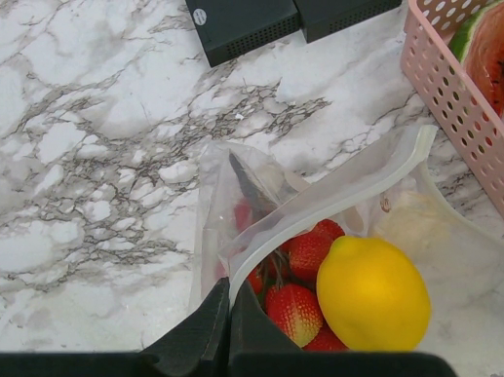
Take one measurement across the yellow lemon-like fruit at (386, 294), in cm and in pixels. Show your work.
Real size ≈ 6.6 cm
Opposite edges: (318, 294), (428, 294)
Size in the image = 428 - 318 = 110 px
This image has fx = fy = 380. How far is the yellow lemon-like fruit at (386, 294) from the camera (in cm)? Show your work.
Depth = focal length * real size / size in the image = 380 * 6.6 / 110 = 22.8 cm
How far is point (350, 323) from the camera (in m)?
0.225
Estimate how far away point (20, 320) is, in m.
0.388
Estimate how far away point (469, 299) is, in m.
0.324
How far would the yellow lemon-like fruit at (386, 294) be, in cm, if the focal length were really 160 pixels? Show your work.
Depth = focal length * real size / size in the image = 160 * 6.6 / 110 = 9.6 cm
